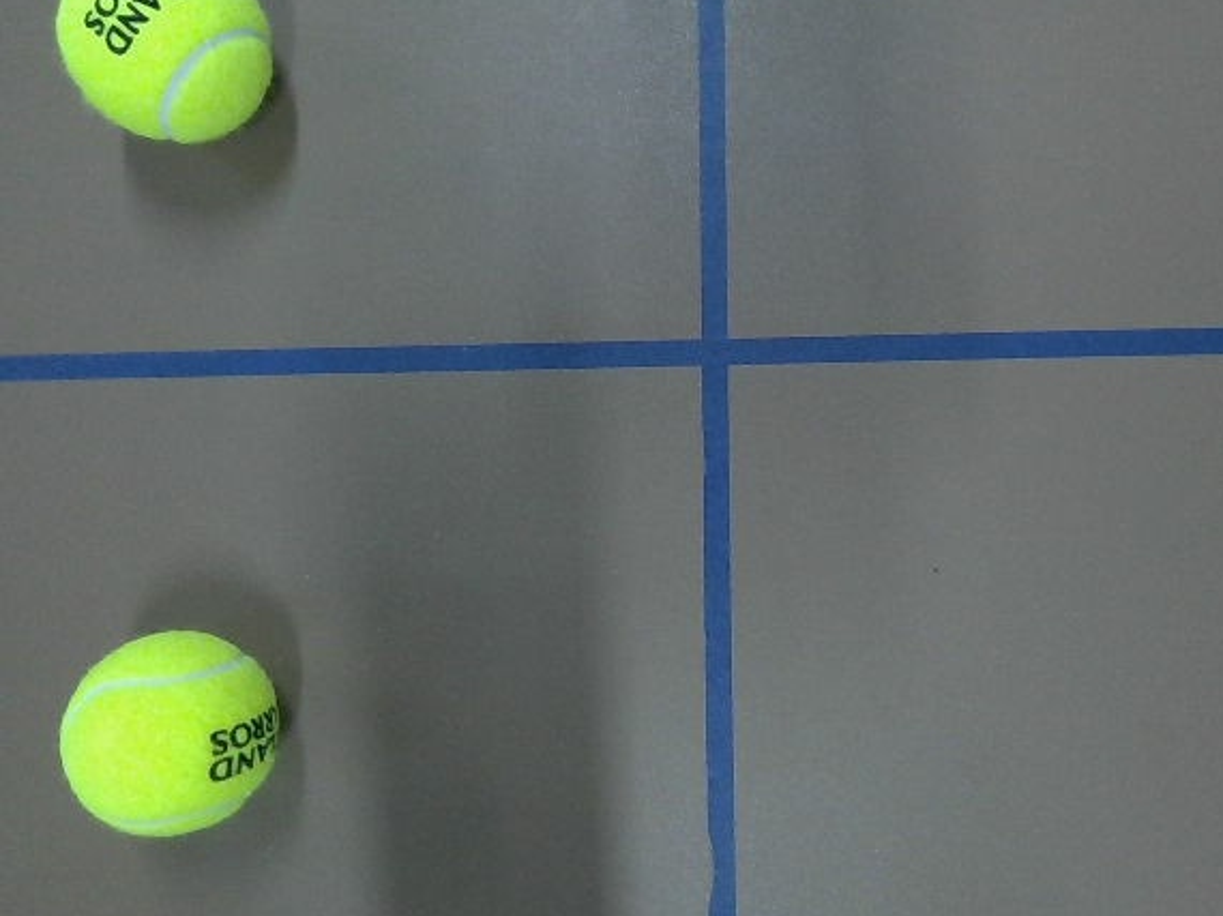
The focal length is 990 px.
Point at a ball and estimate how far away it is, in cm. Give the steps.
Pixel: (174, 724)
Endpoints: (170, 631), (170, 835)
Span in pixels = 835 - 631 = 204 px
True span ≈ 6.7 cm
Distance = focal length · true span / span in pixels = 990 · 6.7 / 204 = 32.5 cm
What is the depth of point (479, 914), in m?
0.375
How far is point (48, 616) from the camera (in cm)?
38.4
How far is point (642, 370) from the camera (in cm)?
37.9
